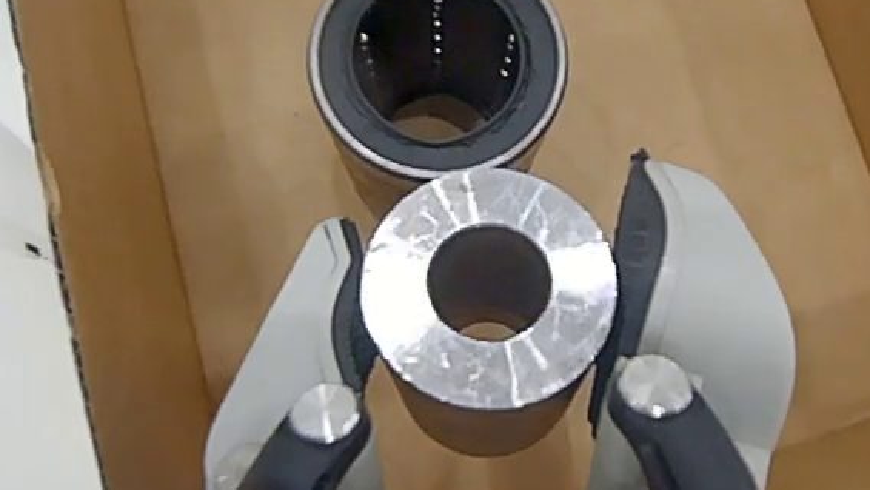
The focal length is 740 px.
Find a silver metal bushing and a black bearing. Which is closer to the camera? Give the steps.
Silver metal bushing: at (561, 302), depth ≈ 10.8 cm
Black bearing: at (444, 144), depth ≈ 14.0 cm
Compare the depths: 10.8 < 14.0
Answer: silver metal bushing
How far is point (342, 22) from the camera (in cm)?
14.4
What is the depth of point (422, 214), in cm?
11.3
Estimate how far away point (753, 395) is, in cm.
9.6
